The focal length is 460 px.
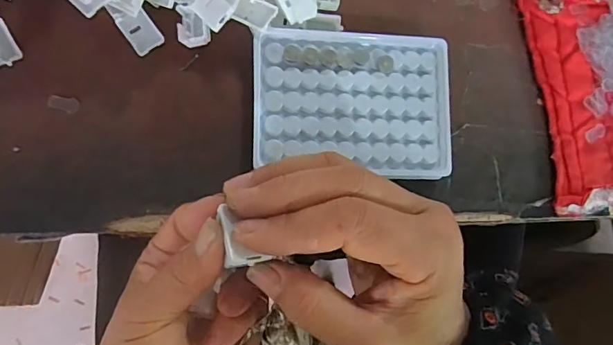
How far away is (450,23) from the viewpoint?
1.139 feet

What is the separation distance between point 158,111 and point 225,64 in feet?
0.18

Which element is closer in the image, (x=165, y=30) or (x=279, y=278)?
(x=279, y=278)

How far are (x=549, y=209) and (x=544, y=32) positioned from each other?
132mm

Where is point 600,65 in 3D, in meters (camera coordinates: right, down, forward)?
(0.224, -0.081, 0.353)

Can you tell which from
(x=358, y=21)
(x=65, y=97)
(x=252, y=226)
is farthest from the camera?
(x=358, y=21)

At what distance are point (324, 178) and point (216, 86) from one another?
0.509 feet

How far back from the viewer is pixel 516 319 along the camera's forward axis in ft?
0.78

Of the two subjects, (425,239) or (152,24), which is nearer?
(425,239)

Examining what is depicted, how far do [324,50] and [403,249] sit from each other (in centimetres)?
16.3

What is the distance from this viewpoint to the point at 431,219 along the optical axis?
19.6 centimetres

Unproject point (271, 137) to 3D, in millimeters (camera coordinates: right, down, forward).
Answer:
(-22, -22, 297)

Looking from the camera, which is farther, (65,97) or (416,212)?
(65,97)

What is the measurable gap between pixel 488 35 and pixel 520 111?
2.43 inches

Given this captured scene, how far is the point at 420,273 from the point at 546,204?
202 millimetres

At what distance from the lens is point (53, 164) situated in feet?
0.96

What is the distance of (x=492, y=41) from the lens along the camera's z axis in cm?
34.8

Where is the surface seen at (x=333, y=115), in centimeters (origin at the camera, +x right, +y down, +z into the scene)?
(1.8, -3.7, 30.5)

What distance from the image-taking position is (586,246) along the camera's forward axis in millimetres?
1138

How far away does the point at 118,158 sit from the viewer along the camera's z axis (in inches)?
11.80

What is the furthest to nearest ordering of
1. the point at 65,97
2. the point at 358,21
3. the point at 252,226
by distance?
the point at 358,21 → the point at 65,97 → the point at 252,226

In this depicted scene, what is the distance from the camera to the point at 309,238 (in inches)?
7.07

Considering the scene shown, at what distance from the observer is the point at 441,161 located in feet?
1.02
